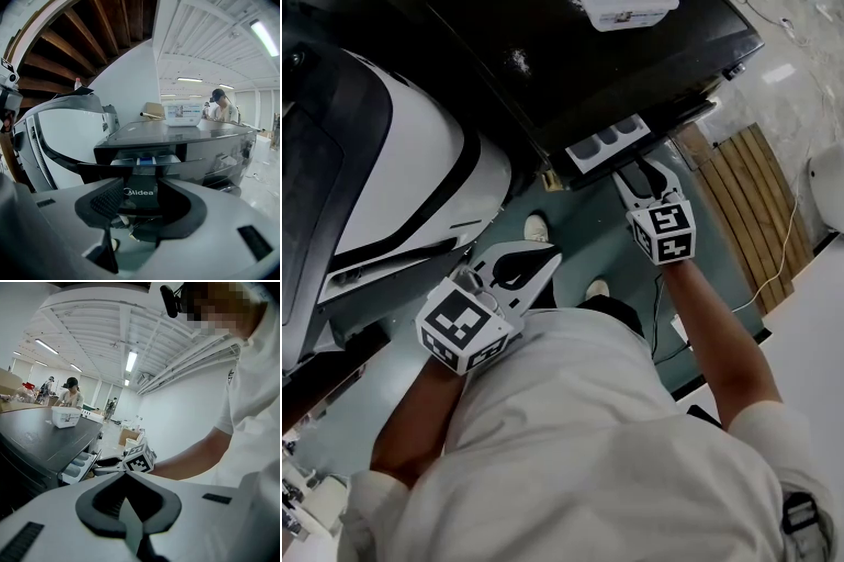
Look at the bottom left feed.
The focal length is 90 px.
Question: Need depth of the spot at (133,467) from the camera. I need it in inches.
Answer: 8.7in.

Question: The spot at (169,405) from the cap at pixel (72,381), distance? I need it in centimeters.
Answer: 229.2cm.

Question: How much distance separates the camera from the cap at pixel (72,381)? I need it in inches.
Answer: 42.3in.

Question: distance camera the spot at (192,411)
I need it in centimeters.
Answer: 155.5cm.

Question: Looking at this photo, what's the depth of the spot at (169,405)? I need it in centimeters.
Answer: 240.9cm.

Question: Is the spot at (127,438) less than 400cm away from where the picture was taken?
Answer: Yep.

